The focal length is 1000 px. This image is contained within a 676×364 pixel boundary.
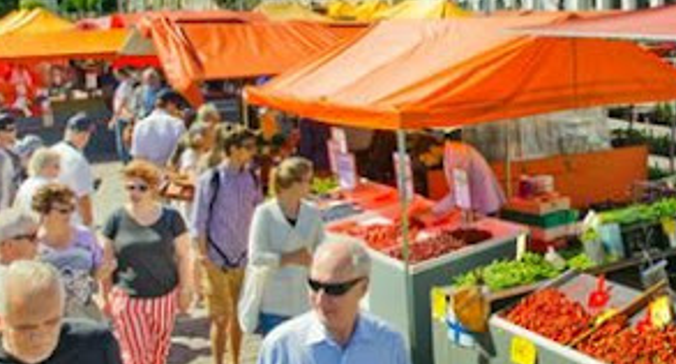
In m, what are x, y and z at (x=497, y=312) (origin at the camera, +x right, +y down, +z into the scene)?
(1.01, 0.83, 6.32)

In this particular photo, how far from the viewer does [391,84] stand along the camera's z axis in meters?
7.95

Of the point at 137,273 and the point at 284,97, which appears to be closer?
the point at 137,273

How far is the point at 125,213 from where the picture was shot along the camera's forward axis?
6383mm

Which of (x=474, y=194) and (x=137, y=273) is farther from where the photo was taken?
(x=474, y=194)

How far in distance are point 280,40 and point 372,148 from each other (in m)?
4.14

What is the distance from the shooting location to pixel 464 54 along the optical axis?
26.7 ft

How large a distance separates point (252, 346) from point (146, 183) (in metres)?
2.65

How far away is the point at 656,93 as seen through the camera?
331 inches

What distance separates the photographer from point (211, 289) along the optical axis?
282 inches

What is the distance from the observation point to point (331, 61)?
404 inches

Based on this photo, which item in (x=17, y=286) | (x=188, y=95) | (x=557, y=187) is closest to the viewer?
(x=17, y=286)

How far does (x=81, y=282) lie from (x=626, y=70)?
16.8 feet

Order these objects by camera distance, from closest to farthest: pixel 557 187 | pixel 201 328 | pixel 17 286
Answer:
pixel 17 286
pixel 201 328
pixel 557 187

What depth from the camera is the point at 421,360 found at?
7.18m

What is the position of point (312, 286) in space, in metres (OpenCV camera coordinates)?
(-0.08, 0.35, 3.42)

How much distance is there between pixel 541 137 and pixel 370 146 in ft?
7.13

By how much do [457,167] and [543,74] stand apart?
115 cm

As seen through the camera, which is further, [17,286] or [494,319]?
[494,319]

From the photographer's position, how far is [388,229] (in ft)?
27.0

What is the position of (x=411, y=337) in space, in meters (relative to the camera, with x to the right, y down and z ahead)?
(0.53, 1.11, 7.14)

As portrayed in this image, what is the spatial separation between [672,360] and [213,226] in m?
3.39

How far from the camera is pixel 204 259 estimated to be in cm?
715
